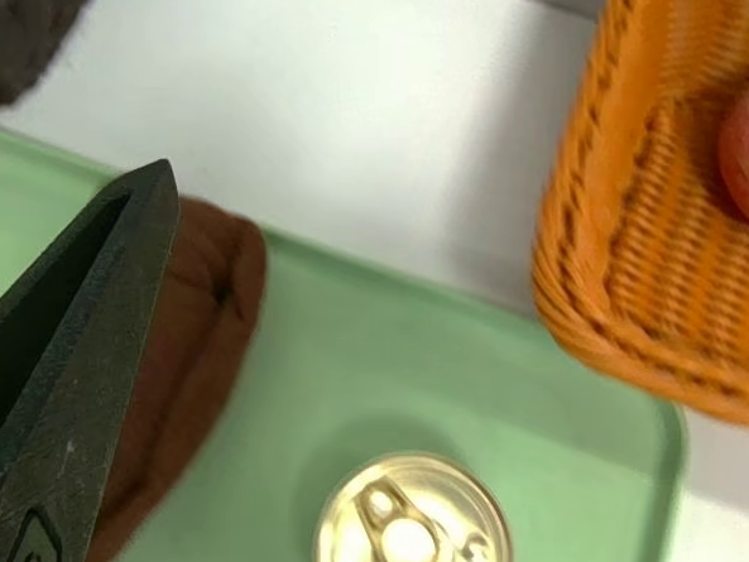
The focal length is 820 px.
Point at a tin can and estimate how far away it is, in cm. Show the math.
Location: (412, 542)
Opposite edges: (315, 553), (510, 553)
Span in the image = 510 − 315 = 195 px
Physical span ≈ 6.5 cm
Depth = focal length × physical span / span in the image = 820 × 6.5 / 195 = 27.3 cm
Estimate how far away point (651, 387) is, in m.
0.252
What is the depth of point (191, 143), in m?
0.370
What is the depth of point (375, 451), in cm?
31.9
